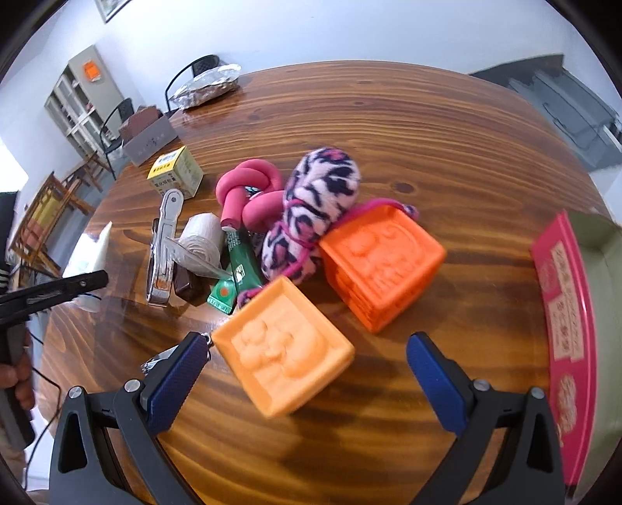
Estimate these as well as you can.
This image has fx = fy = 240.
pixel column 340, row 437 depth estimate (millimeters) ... 122
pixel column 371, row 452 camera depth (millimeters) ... 113
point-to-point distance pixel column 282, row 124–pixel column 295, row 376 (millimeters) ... 324
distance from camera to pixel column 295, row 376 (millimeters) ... 100
